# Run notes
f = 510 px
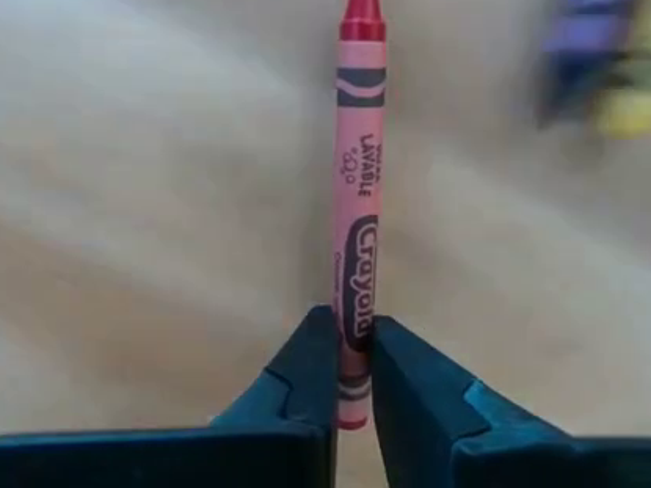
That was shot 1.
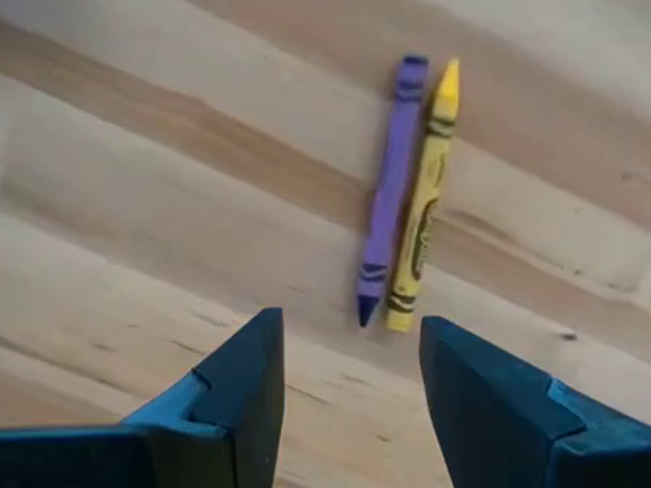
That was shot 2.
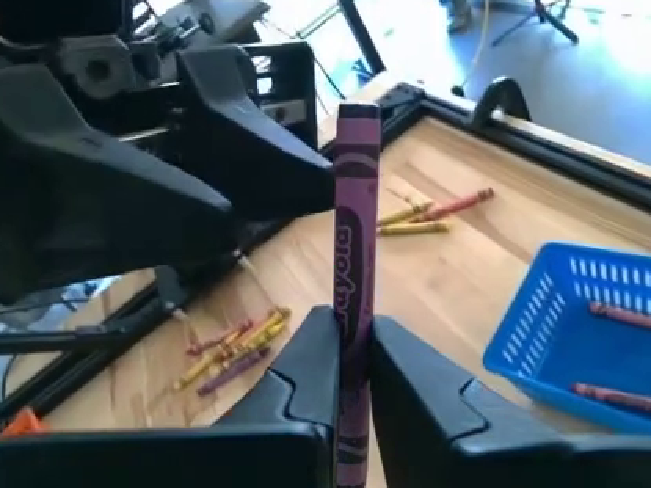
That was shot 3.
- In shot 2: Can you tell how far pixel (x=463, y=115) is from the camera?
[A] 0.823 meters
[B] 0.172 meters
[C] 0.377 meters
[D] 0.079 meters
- [B] 0.172 meters
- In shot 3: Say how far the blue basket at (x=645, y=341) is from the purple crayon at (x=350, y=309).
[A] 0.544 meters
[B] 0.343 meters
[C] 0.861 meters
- [B] 0.343 meters
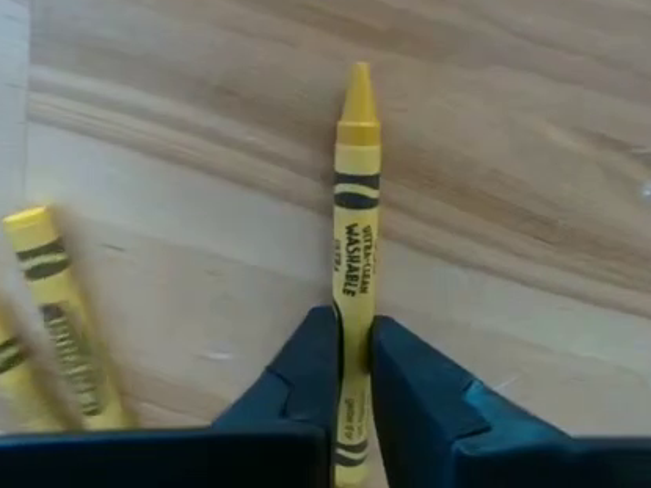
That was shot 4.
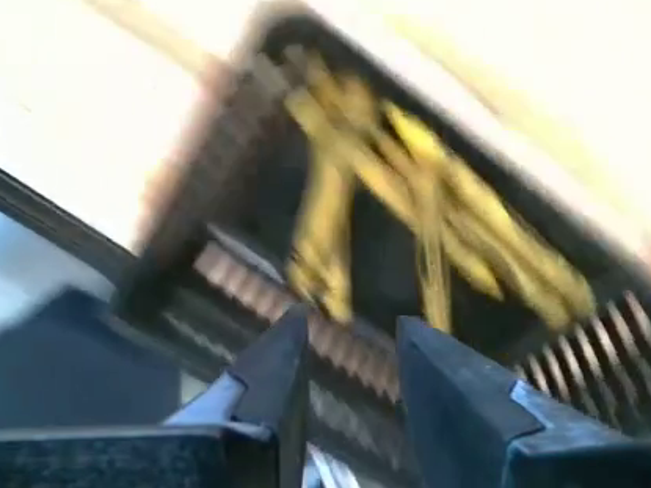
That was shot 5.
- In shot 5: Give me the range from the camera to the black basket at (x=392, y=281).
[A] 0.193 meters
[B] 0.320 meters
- [A] 0.193 meters
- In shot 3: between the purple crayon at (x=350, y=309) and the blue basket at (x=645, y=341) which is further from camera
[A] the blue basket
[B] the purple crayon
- [A] the blue basket
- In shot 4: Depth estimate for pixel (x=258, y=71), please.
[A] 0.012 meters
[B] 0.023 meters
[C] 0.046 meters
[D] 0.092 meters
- [D] 0.092 meters
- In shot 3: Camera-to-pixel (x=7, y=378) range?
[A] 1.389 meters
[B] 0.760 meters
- [B] 0.760 meters
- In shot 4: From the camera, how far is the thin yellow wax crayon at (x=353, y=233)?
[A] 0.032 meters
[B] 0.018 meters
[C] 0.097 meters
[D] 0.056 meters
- [C] 0.097 meters
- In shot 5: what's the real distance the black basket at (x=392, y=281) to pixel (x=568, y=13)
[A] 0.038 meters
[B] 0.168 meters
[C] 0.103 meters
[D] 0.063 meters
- [C] 0.103 meters
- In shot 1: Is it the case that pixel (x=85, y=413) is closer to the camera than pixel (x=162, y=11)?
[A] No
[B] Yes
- [A] No
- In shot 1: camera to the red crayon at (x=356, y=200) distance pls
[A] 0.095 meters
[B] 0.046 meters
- [A] 0.095 meters
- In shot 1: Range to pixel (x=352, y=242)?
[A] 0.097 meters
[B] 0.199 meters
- [A] 0.097 meters
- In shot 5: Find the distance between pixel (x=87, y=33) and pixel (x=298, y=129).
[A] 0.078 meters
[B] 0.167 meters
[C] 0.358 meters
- [A] 0.078 meters
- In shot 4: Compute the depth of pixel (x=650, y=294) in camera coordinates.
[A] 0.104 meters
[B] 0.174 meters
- [A] 0.104 meters
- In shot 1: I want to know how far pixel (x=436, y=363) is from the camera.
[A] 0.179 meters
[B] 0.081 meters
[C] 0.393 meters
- [B] 0.081 meters
